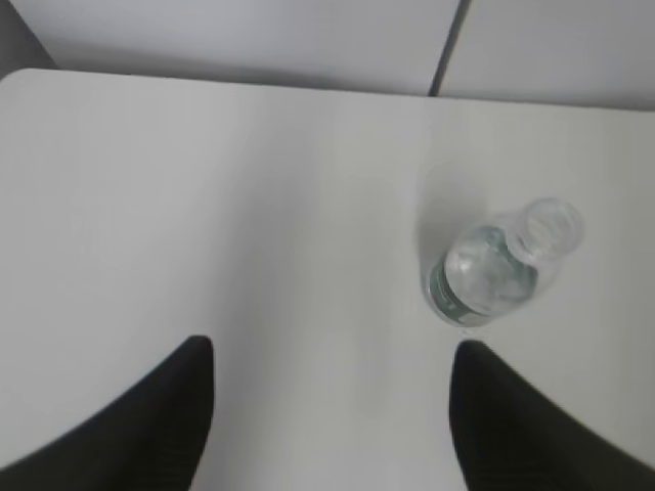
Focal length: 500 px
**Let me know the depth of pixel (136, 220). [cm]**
42.9

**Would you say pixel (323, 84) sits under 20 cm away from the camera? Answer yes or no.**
no

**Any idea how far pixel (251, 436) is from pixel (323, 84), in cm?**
31.5

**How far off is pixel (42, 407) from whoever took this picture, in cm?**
37.4

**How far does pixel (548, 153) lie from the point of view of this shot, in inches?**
17.6

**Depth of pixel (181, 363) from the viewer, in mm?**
99

